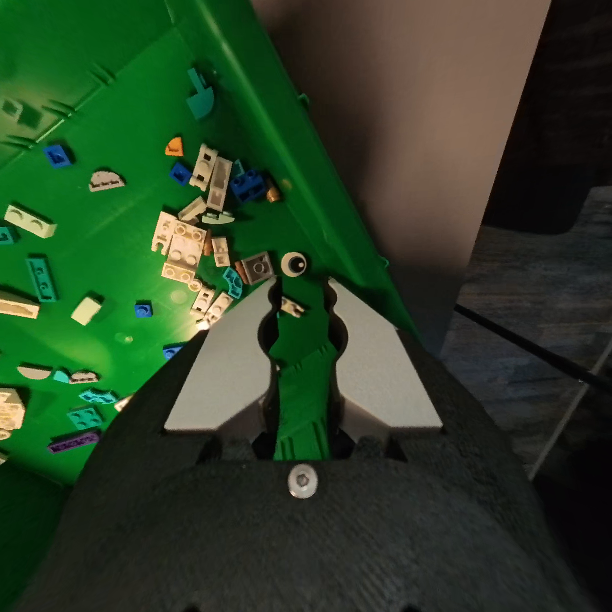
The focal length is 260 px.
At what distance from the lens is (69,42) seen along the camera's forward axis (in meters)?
0.09

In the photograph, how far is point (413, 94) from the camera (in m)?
0.14

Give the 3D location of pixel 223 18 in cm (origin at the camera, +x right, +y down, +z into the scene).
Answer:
(-2.4, -8.2, 7.4)

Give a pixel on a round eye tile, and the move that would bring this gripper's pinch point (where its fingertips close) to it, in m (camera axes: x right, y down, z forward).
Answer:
(296, 264), offset (-0.006, -0.011, 0.009)

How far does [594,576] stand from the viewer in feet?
0.90

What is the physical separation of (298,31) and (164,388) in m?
0.17

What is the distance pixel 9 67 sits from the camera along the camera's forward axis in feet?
0.30

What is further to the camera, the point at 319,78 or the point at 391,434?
the point at 319,78

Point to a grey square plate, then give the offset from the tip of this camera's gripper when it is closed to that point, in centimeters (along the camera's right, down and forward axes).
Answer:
(258, 266), offset (-2.9, -0.9, 0.3)

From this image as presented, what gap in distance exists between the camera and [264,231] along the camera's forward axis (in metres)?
0.15

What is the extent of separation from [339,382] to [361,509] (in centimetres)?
3.2

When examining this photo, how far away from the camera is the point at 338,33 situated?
12.4 centimetres

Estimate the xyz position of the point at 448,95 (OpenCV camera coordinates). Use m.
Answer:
(0.080, -0.119, 0.145)

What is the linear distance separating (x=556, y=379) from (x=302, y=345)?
2.25m

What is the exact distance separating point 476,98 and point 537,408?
2.35m

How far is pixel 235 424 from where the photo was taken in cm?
6.5

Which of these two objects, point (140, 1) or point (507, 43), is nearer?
point (140, 1)

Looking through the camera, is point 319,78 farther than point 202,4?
Yes

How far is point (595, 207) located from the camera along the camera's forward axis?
3.955 ft
